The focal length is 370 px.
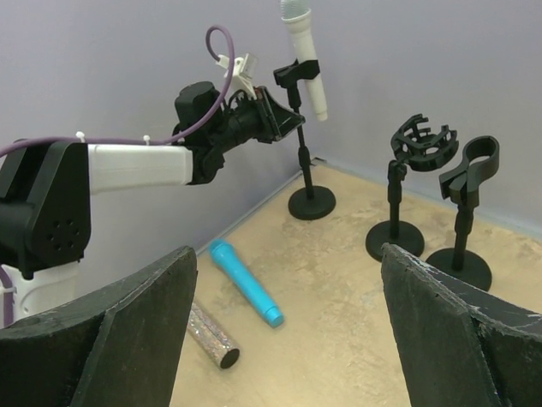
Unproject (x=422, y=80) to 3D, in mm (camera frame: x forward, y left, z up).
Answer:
(673, -280, 228)

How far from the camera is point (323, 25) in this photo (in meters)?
0.770

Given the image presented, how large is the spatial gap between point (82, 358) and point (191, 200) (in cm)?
76.0

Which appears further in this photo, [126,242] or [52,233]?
[126,242]

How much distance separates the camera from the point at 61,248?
376mm

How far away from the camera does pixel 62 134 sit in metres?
0.611

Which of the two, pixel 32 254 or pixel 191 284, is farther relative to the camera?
pixel 32 254

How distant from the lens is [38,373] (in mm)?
63

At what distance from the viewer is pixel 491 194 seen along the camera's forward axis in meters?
0.694

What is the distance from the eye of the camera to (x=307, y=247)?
754 mm

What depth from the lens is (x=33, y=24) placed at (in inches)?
21.41

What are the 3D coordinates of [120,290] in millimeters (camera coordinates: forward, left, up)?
(101, 40, -23)

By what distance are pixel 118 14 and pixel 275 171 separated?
1.629ft

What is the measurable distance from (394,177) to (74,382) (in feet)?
1.933

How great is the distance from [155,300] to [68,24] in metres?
0.611

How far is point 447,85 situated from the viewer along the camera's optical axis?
0.646 m

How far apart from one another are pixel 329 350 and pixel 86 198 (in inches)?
16.07

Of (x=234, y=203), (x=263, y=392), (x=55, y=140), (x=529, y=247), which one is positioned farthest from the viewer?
(x=234, y=203)

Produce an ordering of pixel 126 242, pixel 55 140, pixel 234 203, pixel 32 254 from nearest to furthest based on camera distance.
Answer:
1. pixel 32 254
2. pixel 55 140
3. pixel 126 242
4. pixel 234 203

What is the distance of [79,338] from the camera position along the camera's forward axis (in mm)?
75

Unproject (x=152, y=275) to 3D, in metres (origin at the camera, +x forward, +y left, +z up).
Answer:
(0.111, 0.035, -0.021)

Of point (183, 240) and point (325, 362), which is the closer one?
point (325, 362)
